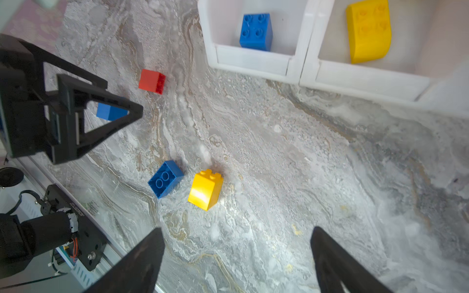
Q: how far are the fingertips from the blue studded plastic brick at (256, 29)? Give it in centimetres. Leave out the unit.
19.9

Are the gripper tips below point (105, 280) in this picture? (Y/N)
N

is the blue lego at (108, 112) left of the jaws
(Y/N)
Y

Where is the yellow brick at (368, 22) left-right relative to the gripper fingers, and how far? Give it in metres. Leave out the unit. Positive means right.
0.144

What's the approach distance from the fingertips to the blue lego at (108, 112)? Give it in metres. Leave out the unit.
0.214

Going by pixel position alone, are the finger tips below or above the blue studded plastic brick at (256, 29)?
below

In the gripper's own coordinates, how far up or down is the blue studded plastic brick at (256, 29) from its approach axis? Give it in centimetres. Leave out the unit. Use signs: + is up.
11.1

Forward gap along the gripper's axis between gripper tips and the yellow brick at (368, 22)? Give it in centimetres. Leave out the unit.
14.6

